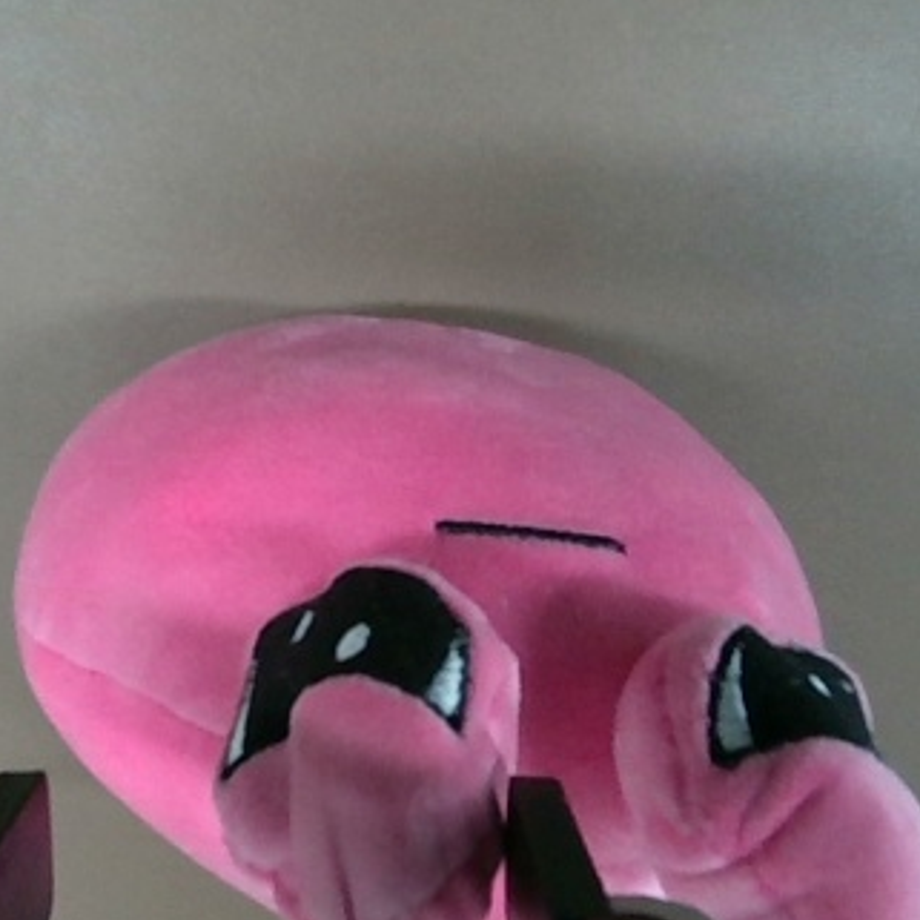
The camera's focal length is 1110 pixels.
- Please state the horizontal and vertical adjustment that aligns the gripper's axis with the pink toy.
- right 0.012 m / up 0.042 m
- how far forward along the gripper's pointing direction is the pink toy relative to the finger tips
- 0.015 m
